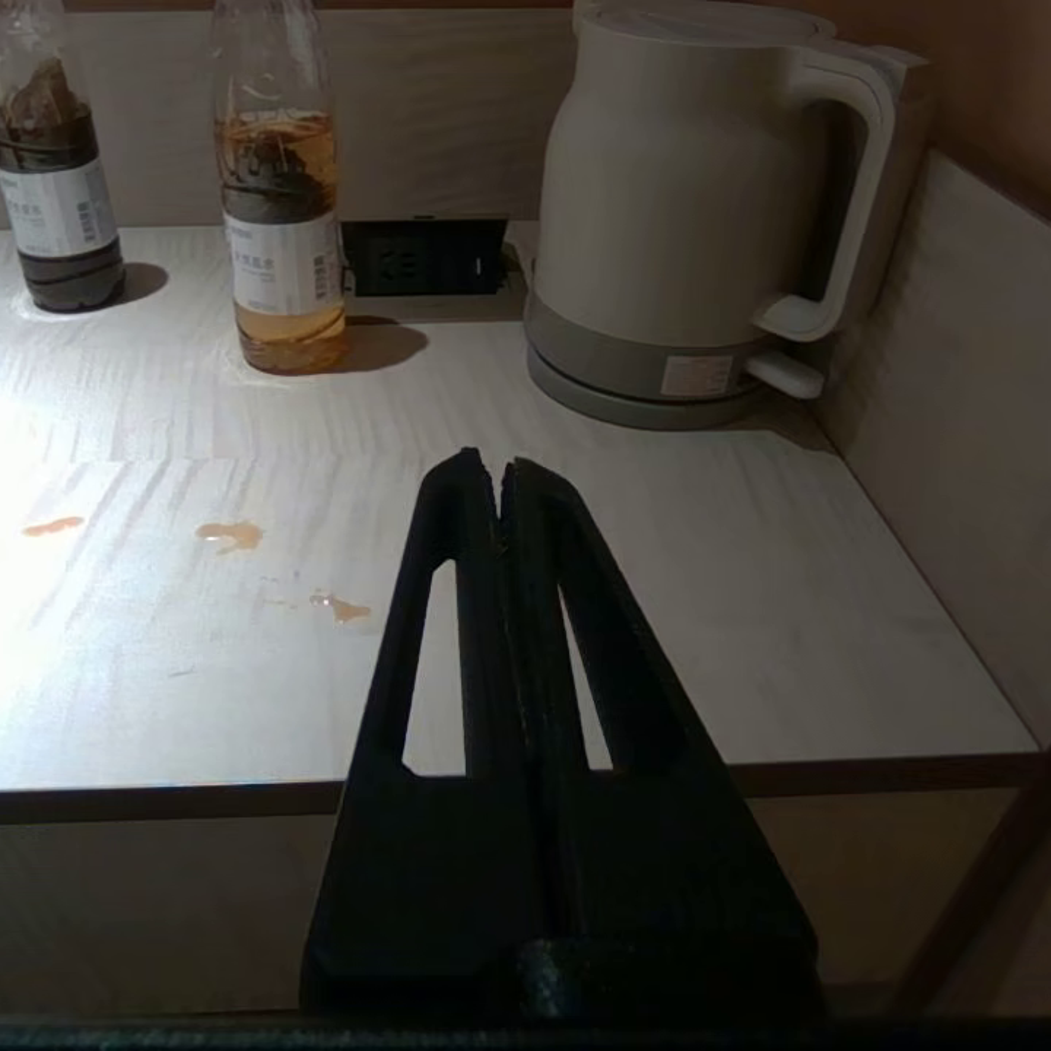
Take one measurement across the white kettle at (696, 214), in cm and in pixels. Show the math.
Physical size ~ 16.5 cm
Endpoints: (544, 184), (887, 253)
Size in pixels = sqrt((887 - 544)**2 + (253 - 184)**2) = 350 px
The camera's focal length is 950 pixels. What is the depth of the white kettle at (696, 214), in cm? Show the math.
Distance = focal length * physical size / size in pixels = 950 * 16.5 / 350 = 44.8 cm
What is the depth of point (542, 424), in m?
0.495
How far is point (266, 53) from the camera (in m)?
0.441
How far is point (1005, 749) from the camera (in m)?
0.335
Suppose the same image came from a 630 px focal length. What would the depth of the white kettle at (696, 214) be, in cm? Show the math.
Distance = focal length * physical size / size in pixels = 630 * 16.5 / 350 = 29.7 cm
